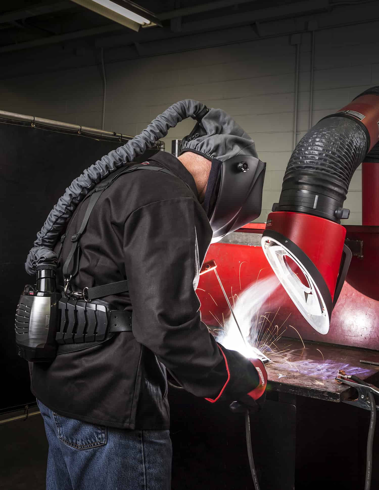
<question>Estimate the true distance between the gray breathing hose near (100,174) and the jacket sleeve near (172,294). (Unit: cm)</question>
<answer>Approximately 42.9 cm</answer>
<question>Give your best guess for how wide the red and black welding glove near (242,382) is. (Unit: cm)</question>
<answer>Approximately 16.5 cm</answer>
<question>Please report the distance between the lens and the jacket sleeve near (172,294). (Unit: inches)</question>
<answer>Approximately 62.8 in</answer>
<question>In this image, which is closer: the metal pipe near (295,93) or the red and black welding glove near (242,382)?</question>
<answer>The red and black welding glove</answer>
